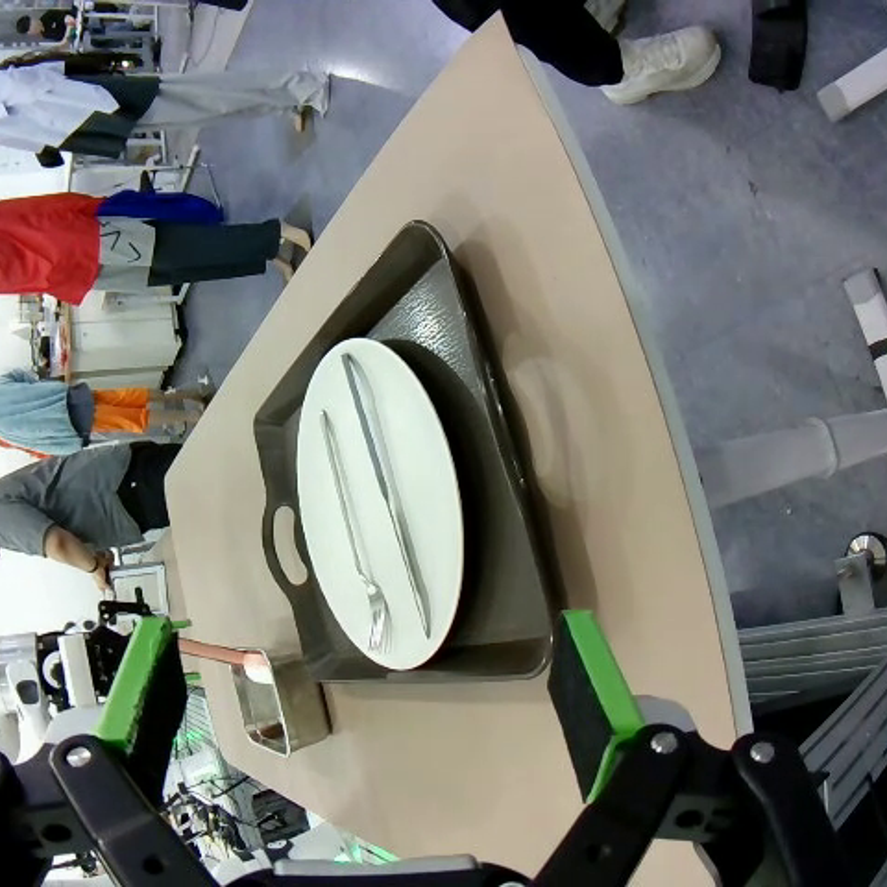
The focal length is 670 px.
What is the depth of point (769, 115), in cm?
93.6
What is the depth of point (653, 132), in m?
1.164
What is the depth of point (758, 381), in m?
1.058
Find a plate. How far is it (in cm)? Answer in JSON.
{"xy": [379, 498], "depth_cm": 51.7}
